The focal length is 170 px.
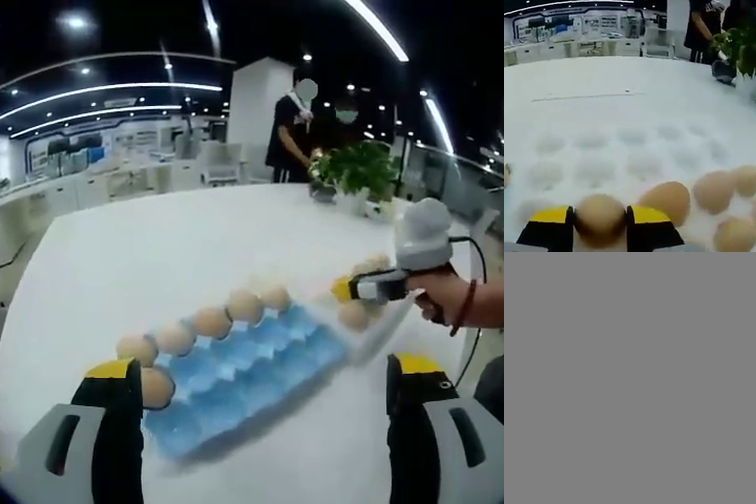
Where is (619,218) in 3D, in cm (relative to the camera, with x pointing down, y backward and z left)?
(5.9, -9.4, 0.5)

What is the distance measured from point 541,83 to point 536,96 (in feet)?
0.36

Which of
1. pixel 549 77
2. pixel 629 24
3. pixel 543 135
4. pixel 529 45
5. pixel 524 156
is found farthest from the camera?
pixel 629 24

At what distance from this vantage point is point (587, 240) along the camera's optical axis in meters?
0.09

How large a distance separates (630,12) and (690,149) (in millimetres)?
6753

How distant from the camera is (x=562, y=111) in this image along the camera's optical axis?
1.035ft

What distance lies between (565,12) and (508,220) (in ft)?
22.55

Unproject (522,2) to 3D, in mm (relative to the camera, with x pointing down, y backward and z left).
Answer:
(-4651, -3856, 3628)

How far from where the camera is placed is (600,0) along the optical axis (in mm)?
4892

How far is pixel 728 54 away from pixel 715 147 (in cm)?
54.2

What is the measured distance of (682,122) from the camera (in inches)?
12.46

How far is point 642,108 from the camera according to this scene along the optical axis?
35.2 centimetres

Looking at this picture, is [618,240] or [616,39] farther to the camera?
[616,39]

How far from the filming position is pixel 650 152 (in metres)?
0.20

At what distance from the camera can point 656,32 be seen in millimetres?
2584

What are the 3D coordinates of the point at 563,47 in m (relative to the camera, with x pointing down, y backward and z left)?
(-1.205, -2.170, 0.959)

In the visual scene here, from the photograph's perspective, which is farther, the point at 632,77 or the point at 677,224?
the point at 632,77

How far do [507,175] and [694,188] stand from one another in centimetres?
18.7

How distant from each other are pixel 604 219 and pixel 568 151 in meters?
0.11

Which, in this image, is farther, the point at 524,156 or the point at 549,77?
the point at 549,77

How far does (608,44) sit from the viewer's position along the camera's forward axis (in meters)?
2.52

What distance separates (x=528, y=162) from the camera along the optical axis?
0.507 ft

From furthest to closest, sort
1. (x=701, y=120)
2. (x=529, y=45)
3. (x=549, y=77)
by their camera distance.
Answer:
1. (x=529, y=45)
2. (x=549, y=77)
3. (x=701, y=120)
